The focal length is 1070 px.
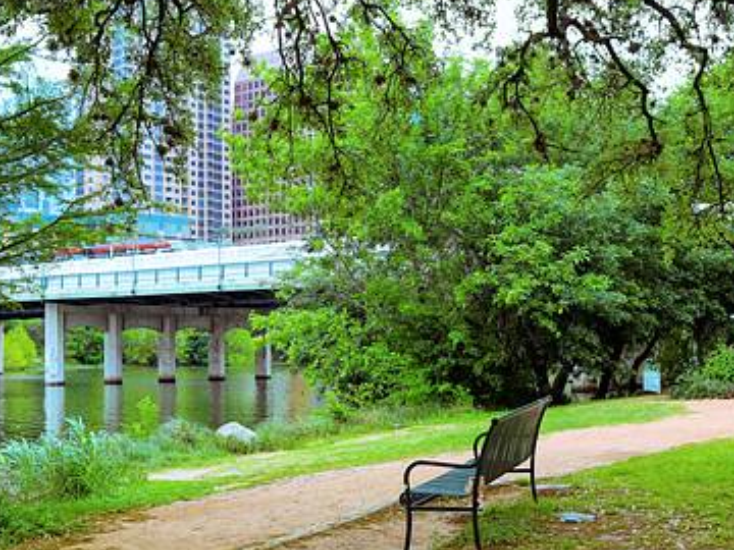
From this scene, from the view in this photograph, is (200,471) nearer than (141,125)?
No

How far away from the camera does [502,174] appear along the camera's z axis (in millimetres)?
21633

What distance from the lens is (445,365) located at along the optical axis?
72.7ft

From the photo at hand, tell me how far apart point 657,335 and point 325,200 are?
8610 mm

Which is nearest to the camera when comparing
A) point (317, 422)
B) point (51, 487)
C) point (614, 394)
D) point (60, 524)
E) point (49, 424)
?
point (60, 524)

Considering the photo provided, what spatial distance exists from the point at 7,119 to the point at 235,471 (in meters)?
5.64

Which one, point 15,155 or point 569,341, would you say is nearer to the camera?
point 15,155

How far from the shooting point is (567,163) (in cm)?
2299

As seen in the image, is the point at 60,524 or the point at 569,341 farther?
the point at 569,341

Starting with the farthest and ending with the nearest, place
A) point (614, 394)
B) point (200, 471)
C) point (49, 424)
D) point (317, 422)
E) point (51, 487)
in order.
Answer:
point (49, 424) > point (614, 394) > point (317, 422) > point (200, 471) > point (51, 487)

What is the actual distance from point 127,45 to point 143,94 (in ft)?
2.54

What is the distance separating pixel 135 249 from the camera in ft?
144

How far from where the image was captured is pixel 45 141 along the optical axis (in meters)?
9.08

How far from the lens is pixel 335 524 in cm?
813

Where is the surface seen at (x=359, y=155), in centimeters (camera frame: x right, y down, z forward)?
(-13, -217, 1925)

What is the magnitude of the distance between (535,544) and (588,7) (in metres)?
5.84

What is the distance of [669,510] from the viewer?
7791mm

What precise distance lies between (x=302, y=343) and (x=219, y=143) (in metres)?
5.75

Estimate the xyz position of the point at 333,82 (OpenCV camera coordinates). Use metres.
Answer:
(-0.38, -2.16, 11.85)

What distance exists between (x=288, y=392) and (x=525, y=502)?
38.5 metres

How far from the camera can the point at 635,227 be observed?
69.6 feet

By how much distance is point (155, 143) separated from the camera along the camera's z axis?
9.61 meters

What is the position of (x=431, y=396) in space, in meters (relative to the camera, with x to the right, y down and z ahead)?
(1.30, 2.46, 21.92)
